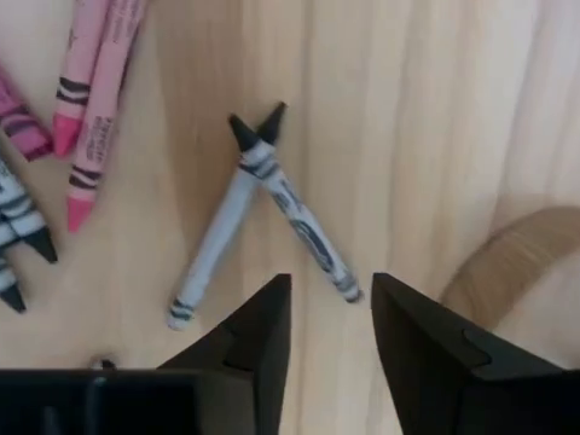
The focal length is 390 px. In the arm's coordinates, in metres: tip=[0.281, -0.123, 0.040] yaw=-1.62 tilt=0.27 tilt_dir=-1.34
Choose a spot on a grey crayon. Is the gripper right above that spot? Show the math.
Grey crayon: pixel (259, 161)
Going straight down, the gripper lands at: (298, 240)
Gap right in the picture ≈ -0.015 m
Gap up in the picture ≈ 0.030 m
Picture right, in the arm's axes = (cos(yaw), sin(yaw)) = (cos(-1.62), sin(-1.62)) = (-0.049, -0.999)
Picture up, in the arm's axes = (-sin(yaw), cos(yaw)) = (0.999, -0.049)
Move = gap right × picture right + gap up × picture up = -0.015 × (-0.049, -0.999) + 0.030 × (0.999, -0.049) = (0.031, 0.014) m
Target = tip + move = (0.281, -0.123) + (0.031, 0.014) = (0.312, -0.109) m
Length of the move = √(0.031² + 0.014²) = 0.034 m
Lined up (within 0.02 m)? 0.034 ≥ 0.02, so no
